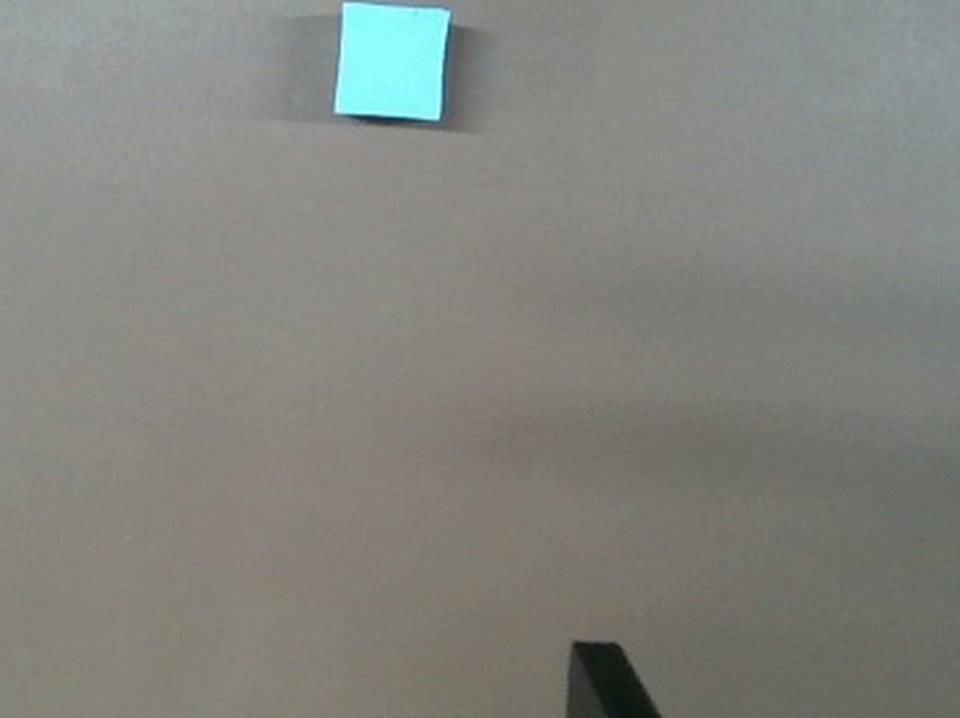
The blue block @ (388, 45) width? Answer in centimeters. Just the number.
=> 5.6
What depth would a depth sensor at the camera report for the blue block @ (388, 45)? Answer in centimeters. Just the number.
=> 54.5
